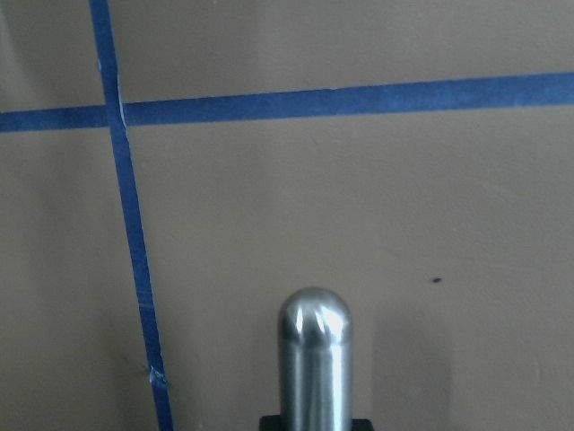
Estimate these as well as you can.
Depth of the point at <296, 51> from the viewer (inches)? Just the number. 6.1
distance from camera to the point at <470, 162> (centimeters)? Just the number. 14.4
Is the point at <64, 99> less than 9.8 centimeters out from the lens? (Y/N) N
